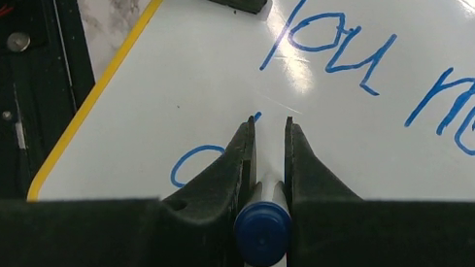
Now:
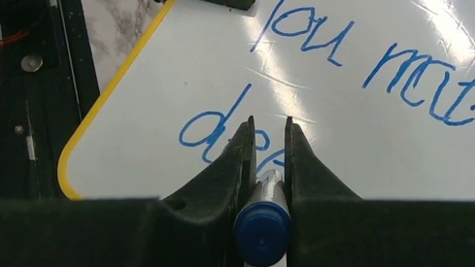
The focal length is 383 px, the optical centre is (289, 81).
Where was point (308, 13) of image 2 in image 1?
moved
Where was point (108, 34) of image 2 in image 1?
[101, 9]
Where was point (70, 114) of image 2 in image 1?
[62, 98]
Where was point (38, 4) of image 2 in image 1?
out of view
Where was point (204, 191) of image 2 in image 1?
on the gripper
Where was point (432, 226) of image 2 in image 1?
on the gripper
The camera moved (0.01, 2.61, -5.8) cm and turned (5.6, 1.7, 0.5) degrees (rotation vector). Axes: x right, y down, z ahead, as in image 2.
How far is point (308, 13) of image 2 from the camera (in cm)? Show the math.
In image 1: it moved, so can't triangulate
Depth: about 26.8 cm
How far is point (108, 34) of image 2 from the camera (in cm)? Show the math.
In image 1: (101, 9)
Lens distortion: small
Without the rotation = (101, 9) rotated by (-5.6, -1.7, -0.5) degrees = (89, 48)
Disparity in x = 89 - 108 = -19 px
Pixels from centre = 89 - 289 = -200 px
Depth = (focal length * move right - pixels from centre * move ahead) / disparity = (383 * 0.01 - (-200) * (-5.8)) / (-19) = (3.83 - 1160) / (-19) = -1156.17 / (-19) = 60.9 cm
